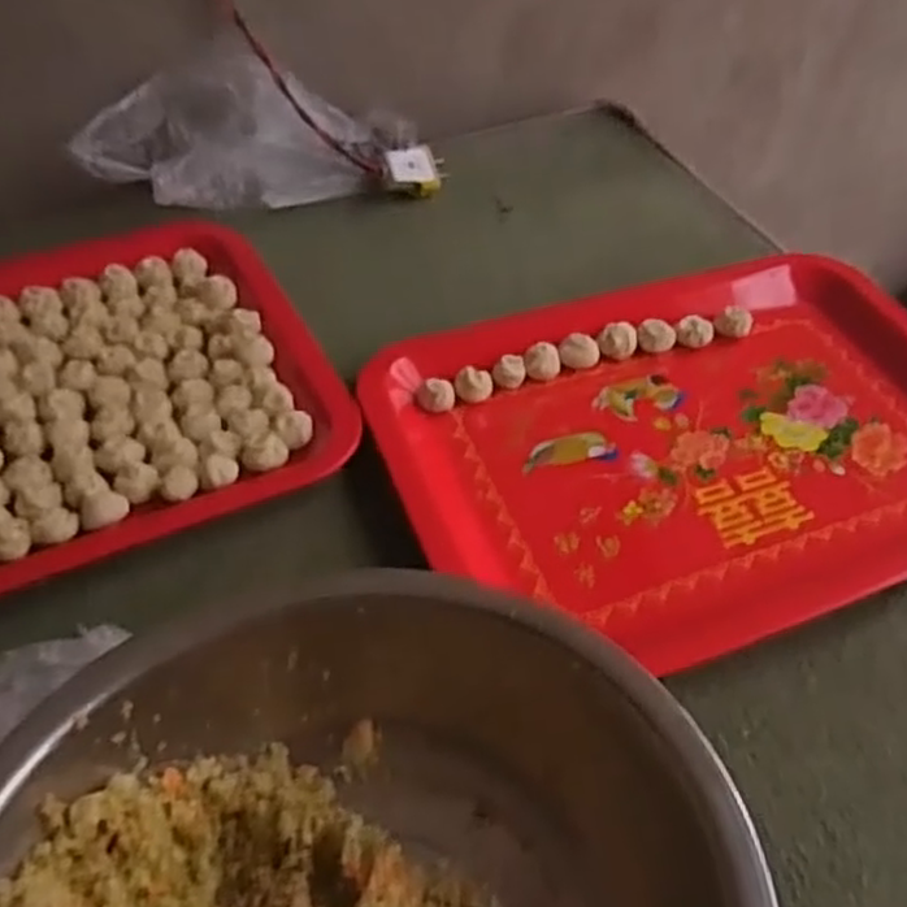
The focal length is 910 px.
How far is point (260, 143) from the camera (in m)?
0.635
